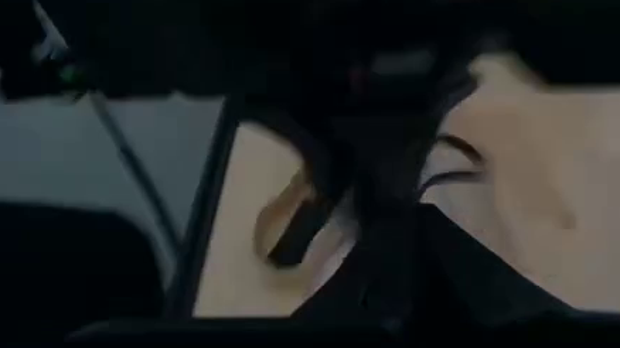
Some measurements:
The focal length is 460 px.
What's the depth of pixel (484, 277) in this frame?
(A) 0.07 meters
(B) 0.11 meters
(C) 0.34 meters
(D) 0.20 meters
A
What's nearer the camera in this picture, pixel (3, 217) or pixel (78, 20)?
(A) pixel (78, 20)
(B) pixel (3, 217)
A
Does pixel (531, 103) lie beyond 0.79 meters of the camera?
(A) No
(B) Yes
A
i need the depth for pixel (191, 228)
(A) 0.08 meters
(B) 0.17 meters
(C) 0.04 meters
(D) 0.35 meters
D
